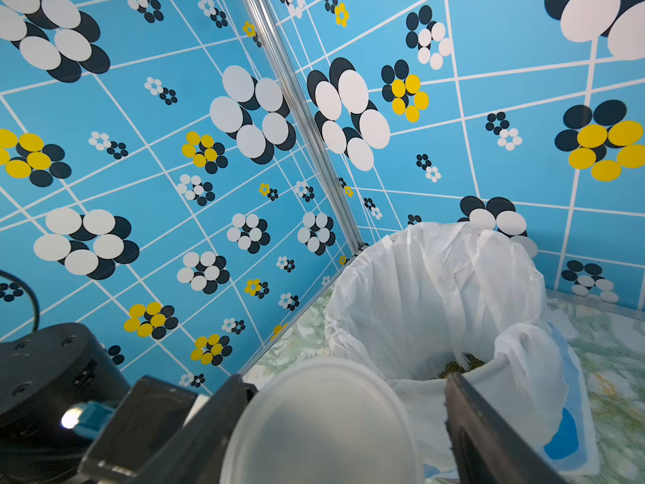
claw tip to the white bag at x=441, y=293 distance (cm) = 38
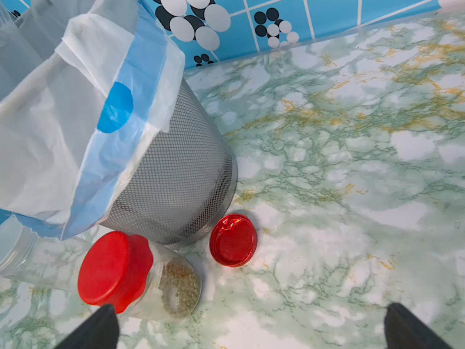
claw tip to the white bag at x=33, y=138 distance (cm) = 19
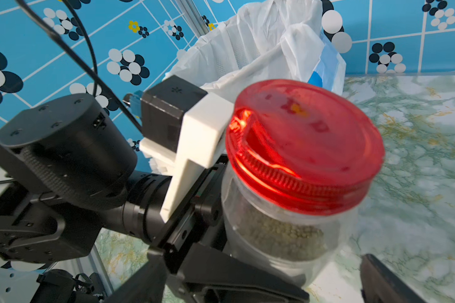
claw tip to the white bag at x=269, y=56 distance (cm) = 18
